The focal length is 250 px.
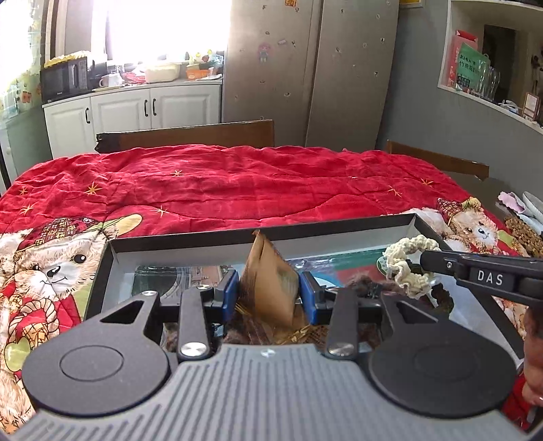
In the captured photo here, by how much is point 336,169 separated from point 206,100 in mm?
1290

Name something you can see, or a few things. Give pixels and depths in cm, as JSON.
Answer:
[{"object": "scrunchie", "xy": [404, 263], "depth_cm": 18.6}, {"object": "fridge", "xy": [305, 75], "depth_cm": 112.1}, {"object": "brown paper packet", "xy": [272, 288], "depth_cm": 13.4}, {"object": "shallow black box", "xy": [190, 239], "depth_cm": 20.2}]

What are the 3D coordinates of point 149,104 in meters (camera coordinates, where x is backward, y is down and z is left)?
(-1.368, -0.701, 0.757)

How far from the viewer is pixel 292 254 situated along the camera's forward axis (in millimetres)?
229

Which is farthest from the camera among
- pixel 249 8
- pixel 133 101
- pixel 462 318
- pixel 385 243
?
pixel 133 101

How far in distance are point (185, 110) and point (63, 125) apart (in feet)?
3.110

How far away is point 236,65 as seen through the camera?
1044mm

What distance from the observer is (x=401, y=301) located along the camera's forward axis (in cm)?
8.5

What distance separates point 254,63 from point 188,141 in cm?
73.4

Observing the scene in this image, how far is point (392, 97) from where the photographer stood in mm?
1255

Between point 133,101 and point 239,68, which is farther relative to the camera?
point 133,101

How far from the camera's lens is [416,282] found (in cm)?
17.9

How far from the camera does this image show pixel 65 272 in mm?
185

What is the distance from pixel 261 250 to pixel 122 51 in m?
2.206

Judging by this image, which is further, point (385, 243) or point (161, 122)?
point (161, 122)

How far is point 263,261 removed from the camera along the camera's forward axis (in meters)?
0.141

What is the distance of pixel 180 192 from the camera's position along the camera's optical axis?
0.319 m

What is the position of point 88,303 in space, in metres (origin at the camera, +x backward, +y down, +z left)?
(-0.130, 0.059, 0.121)
